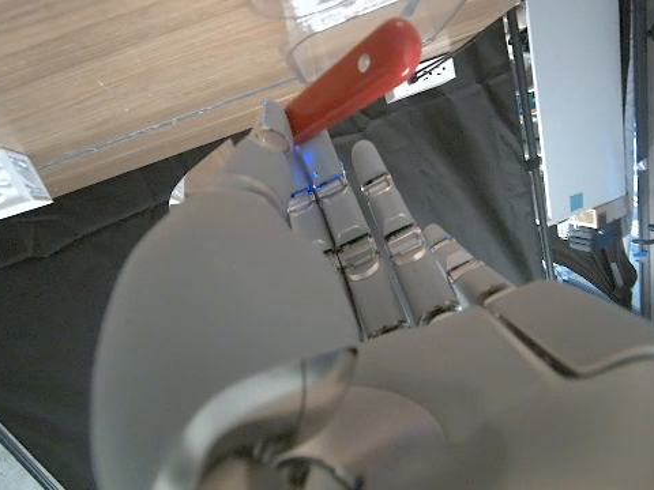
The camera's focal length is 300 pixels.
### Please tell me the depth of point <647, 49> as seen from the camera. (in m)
1.193

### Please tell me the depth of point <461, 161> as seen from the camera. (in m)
0.719

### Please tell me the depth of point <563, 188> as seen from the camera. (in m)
1.445

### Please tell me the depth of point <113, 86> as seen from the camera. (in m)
0.276

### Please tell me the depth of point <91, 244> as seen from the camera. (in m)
0.752

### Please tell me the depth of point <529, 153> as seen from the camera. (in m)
0.707

